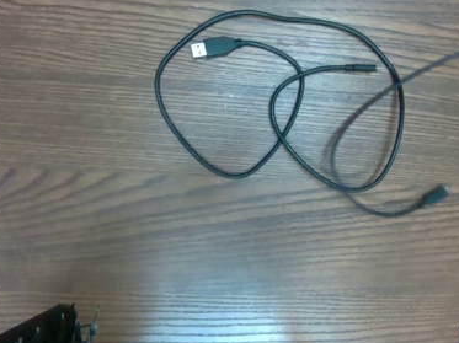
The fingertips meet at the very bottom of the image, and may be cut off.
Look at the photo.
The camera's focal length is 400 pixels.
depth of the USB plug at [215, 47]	37.0 cm
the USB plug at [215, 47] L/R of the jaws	left
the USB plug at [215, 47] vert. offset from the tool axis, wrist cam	2.7 cm up
